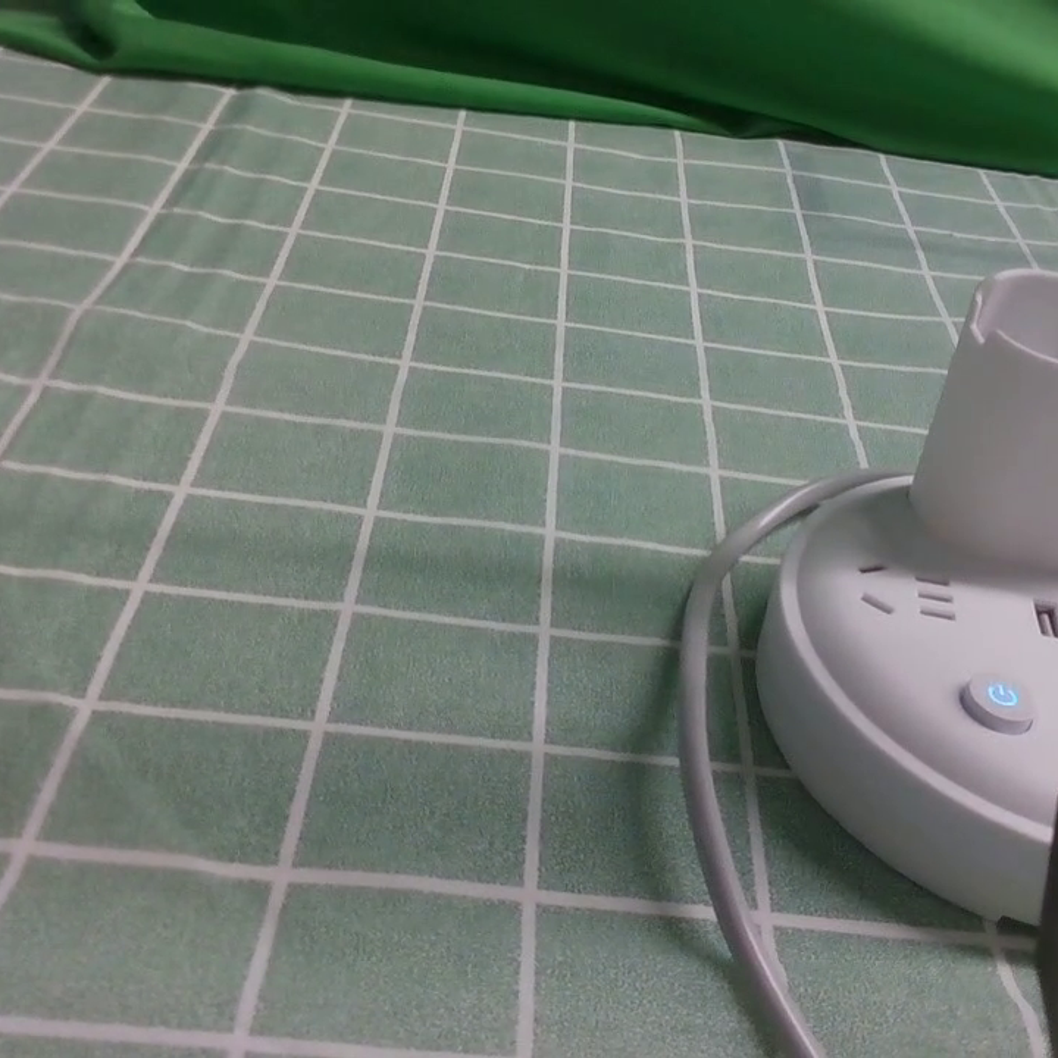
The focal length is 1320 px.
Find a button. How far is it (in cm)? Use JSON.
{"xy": [991, 695], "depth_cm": 28.2}
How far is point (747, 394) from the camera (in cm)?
43.7
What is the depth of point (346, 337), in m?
0.426
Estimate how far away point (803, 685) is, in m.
0.294
